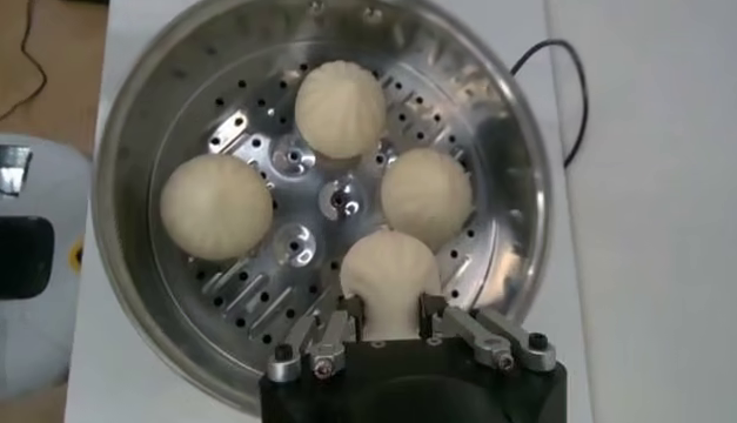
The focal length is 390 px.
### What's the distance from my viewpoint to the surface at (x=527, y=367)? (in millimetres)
The camera is 146 mm from the surface at (x=527, y=367).

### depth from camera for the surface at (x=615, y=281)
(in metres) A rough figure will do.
About 0.48 m.

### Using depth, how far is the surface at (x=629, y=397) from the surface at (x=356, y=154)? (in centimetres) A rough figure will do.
It's about 45 cm.

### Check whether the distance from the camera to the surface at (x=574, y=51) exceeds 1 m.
no

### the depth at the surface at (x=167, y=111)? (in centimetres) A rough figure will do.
Somewhere near 28 cm.

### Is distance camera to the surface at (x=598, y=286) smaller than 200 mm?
no

